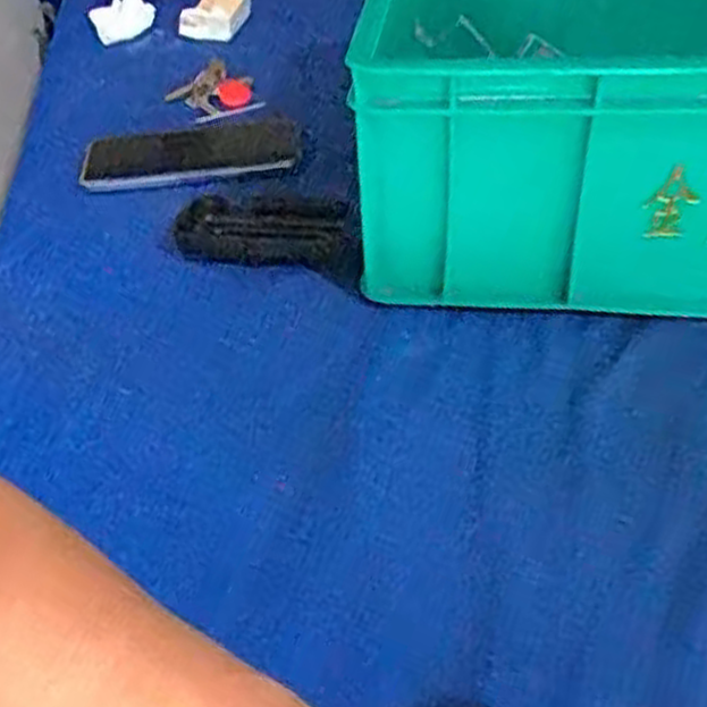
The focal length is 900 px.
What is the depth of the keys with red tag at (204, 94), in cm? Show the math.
Edge pixels: (163, 100), (255, 100)
Real size ~ 8.1 cm
Size in the image = 255 - 163 = 92 px
Depth = focal length * real size / size in the image = 900 * 8.1 / 92 = 79.2 cm
